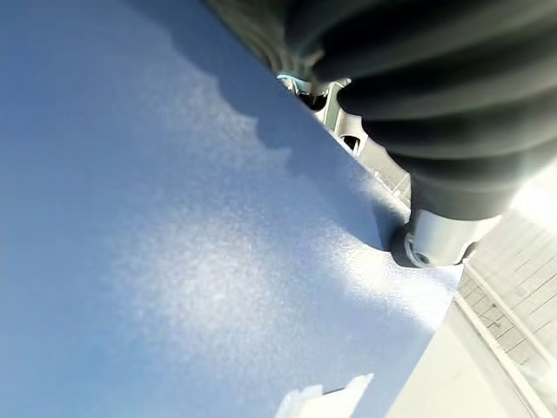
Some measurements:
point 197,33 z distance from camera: 0.066 m.
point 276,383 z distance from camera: 0.114 m.
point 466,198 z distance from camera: 0.068 m.
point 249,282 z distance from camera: 0.101 m.
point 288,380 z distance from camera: 0.117 m.
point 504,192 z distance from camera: 0.065 m.
